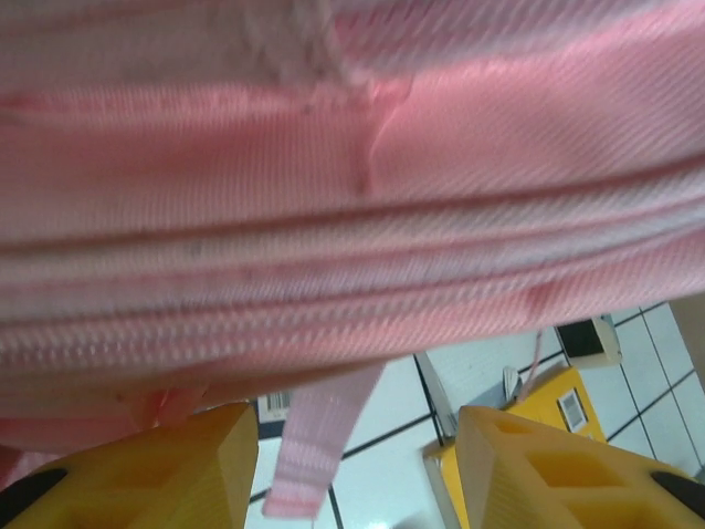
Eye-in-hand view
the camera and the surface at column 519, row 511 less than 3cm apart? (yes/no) no
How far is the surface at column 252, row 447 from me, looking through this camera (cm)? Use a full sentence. From where the picture was taken, the surface at column 252, row 447 is about 9.1cm away.
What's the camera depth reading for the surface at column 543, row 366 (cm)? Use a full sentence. The surface at column 543, row 366 sits 42.3cm from the camera.
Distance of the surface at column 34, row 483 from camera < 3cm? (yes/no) no
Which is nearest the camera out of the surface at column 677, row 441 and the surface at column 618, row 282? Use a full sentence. Of the surface at column 677, row 441 and the surface at column 618, row 282, nearest the camera position is the surface at column 618, row 282.
